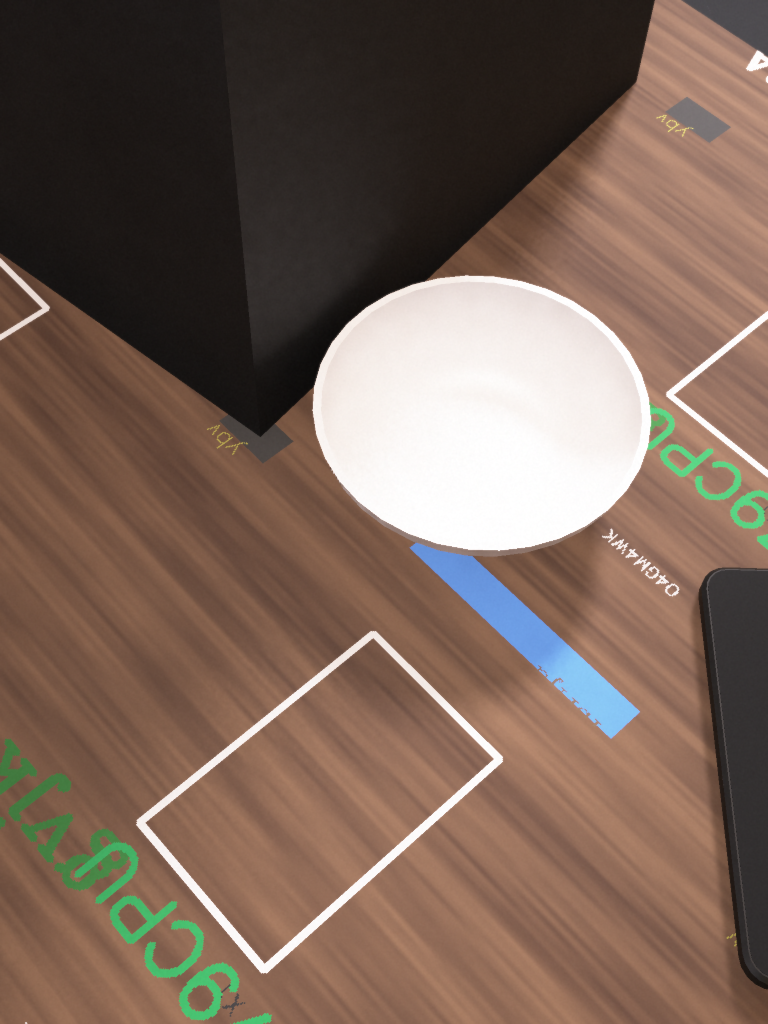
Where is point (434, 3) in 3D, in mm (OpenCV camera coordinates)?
(16, -165, 447)

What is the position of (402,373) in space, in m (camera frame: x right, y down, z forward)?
(0.007, -0.054, 0.532)

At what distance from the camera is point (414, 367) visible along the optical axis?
53.5 centimetres

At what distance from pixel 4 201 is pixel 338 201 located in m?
0.147

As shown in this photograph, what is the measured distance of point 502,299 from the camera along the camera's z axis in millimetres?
531

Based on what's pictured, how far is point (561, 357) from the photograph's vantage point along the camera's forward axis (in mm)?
531

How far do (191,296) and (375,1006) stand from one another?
24.4 centimetres

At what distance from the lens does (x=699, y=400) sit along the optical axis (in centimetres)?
54.0

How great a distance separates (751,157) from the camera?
611 mm

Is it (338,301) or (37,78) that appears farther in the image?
(338,301)

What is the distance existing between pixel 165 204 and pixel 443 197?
13.0 centimetres

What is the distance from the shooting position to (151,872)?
43.7 cm

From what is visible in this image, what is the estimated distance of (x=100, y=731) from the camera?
462mm

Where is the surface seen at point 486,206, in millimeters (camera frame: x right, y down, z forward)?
(43, -128, 576)

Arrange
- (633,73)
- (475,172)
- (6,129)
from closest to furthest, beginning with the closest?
(6,129) → (475,172) → (633,73)

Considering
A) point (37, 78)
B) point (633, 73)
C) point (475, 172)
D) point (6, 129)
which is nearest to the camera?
point (37, 78)

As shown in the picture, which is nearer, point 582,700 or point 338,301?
point 582,700

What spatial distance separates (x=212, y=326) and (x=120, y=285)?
50 millimetres

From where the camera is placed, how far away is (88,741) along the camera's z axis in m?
0.460

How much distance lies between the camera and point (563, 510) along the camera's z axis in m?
0.500

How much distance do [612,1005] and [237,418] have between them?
250 millimetres

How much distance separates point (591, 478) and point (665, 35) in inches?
10.46

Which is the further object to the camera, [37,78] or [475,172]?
[475,172]
